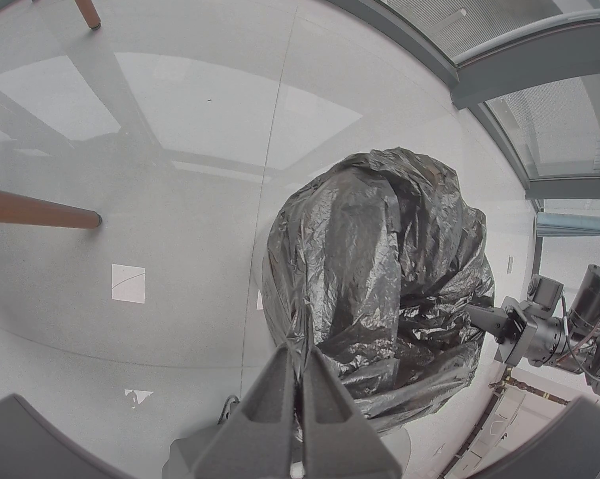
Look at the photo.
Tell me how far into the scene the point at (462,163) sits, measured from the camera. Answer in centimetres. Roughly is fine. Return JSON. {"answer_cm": 60}
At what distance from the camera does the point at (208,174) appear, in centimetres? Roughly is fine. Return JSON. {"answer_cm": 30}
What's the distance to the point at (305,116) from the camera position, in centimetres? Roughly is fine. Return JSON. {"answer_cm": 36}
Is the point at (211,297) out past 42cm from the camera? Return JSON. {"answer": false}
